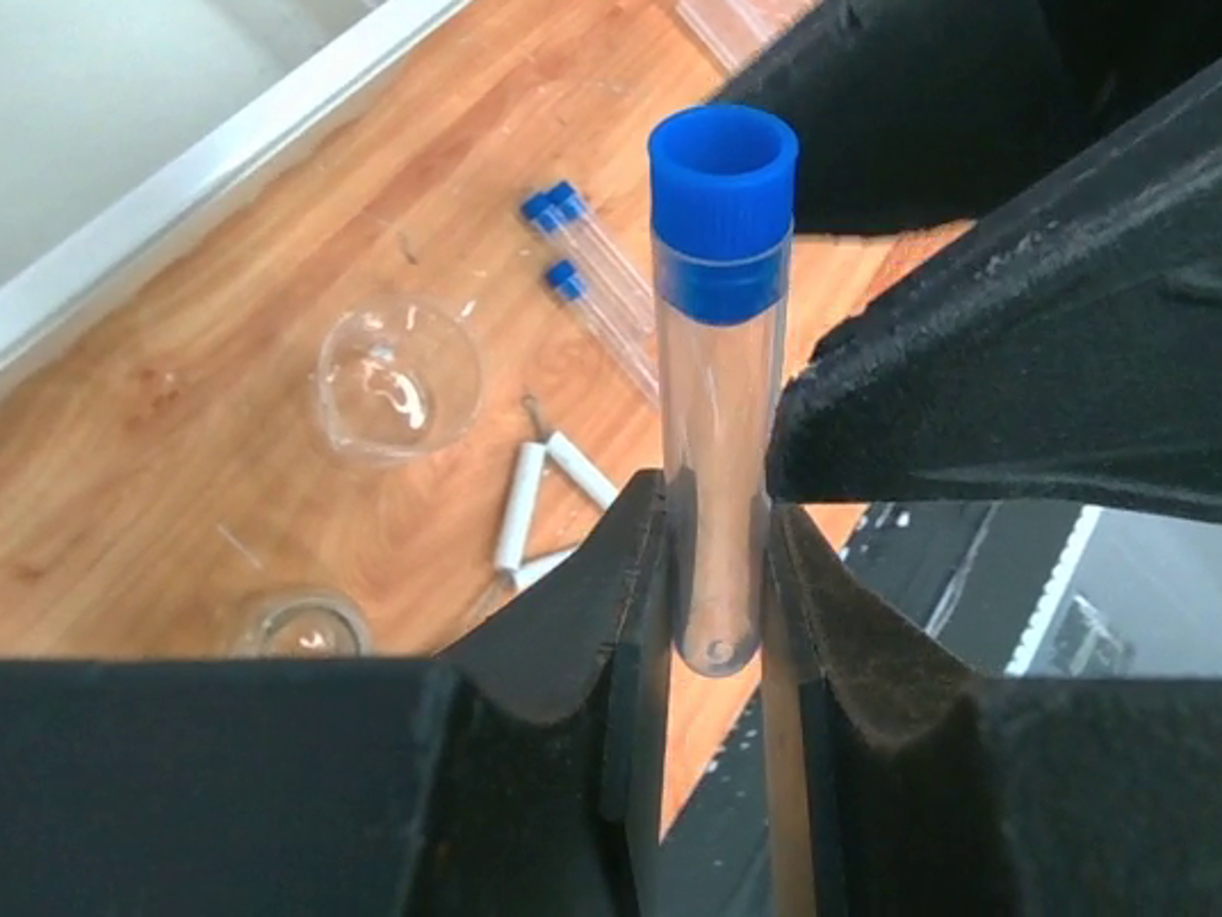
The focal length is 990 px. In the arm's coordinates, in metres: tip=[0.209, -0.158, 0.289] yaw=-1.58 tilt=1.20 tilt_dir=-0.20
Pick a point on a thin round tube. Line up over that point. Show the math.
Thin round tube: pixel (723, 439)
Going straight down, the gripper lands at: (717, 502)
Gap right in the picture: about -0.021 m
Gap up in the picture: about -0.002 m
Picture right, in the arm's axes = (cos(yaw), sin(yaw)) = (cos(-1.58), sin(-1.58)) = (-0.009, -1.000)
Picture up, in the arm's axes = (-sin(yaw), cos(yaw)) = (1.000, -0.009)
Move = gap right * picture right + gap up * picture up = -0.021 * (-0.009, -1.000) + (-0.002) * (1.000, -0.009) = (-0.002, 0.021) m
Target = tip + move = (0.209, -0.158) + (-0.002, 0.021) = (0.207, -0.137) m
Distance to move = sqrt((-0.002)^2 + 0.021^2) = 0.021 m
Lined up to begin with (within 0.02 m)? 0.021 >= 0.02, so no
